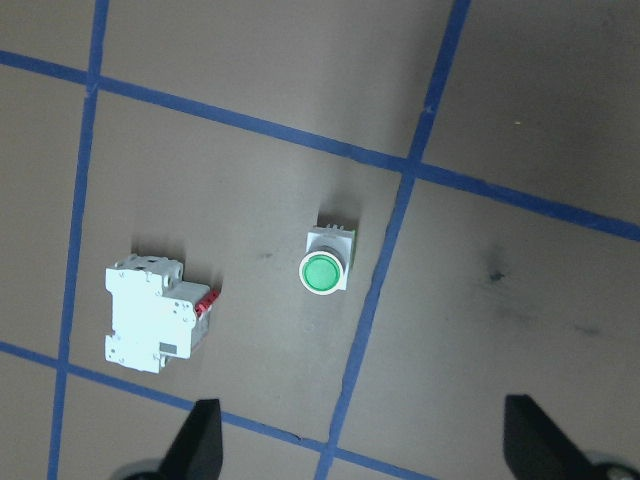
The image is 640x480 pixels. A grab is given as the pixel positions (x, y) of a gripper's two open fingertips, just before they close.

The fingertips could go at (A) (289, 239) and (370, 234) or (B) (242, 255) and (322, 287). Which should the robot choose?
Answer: A

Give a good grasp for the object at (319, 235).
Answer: [[291, 251], [366, 261]]

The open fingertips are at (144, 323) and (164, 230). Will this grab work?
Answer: No

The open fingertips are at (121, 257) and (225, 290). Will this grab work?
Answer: Yes

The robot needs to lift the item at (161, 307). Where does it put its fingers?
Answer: [[191, 361], [205, 272]]

